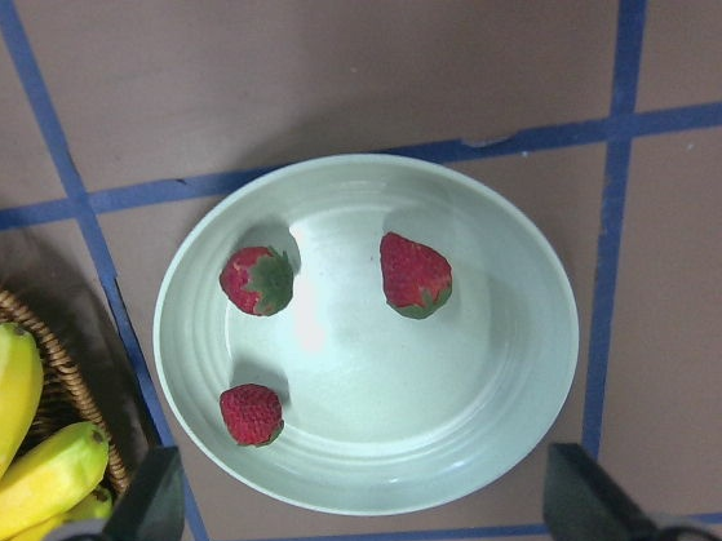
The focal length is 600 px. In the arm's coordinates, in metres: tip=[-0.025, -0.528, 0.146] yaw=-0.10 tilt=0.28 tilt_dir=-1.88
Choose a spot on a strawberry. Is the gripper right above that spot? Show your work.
Strawberry: pixel (416, 271)
Where the gripper would land: (366, 258)
Gap right in the image ≈ 0.021 m
Gap up in the image ≈ 0.005 m (as if seen from straight overhead; perspective puts the point's pixel below the landing spot)
Image right, in the arm's axes = (cos(yaw), sin(yaw)) = (cos(-0.10), sin(-0.10)) = (0.995, -0.100)
Image up, in the arm's axes = (-sin(yaw), cos(yaw)) = (0.100, 0.995)
Move = gap right × image right + gap up × image up = 0.021 × (0.995, -0.100) + 0.005 × (0.100, 0.995) = (0.021, 0.003) m
New position = tip + move = (-0.025, -0.528) + (0.021, 0.003) = (-0.004, -0.525) m
Distance to move = √(0.021² + 0.003²) = 0.021 m
Lined up (within 0.02 m)? 0.021 ≥ 0.02, so no
